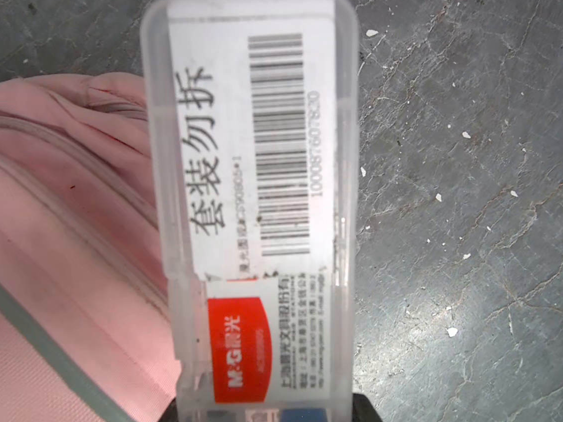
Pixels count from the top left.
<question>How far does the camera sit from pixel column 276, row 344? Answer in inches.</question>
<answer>approximately 2.9 in</answer>
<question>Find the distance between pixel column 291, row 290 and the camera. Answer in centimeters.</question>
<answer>approximately 7.1 cm</answer>
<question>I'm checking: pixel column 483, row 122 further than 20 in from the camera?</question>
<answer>no</answer>
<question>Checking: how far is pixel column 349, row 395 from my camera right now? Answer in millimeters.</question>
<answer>approximately 79 mm</answer>
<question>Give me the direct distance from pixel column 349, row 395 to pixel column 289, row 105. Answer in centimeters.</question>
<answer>approximately 6.4 cm</answer>
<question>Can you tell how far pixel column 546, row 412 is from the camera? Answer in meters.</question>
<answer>approximately 0.258 m</answer>
